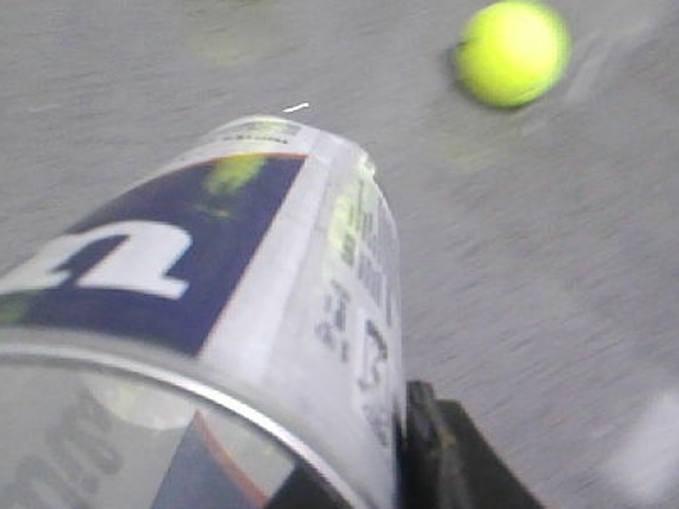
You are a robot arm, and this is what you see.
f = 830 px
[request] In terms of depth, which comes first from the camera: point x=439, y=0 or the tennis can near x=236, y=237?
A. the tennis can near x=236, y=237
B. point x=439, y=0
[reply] A
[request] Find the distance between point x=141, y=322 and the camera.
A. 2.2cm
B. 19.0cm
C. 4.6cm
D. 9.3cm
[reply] D
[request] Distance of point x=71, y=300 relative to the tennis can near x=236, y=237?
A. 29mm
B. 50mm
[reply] A
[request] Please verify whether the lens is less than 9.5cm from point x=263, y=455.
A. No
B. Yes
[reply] A
